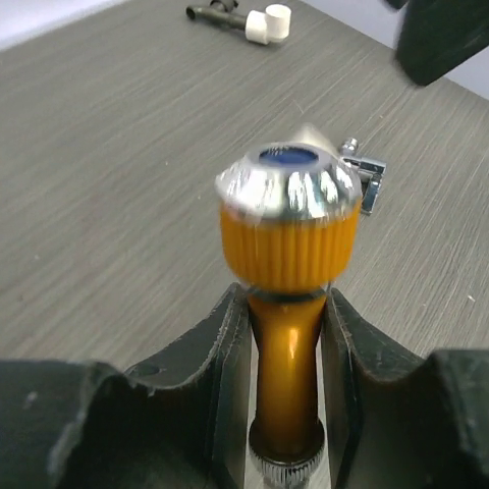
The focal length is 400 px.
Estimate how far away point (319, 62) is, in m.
0.575
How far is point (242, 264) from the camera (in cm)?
10.0
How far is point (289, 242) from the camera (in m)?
0.094
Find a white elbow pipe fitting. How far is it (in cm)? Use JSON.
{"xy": [269, 25], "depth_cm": 54.1}
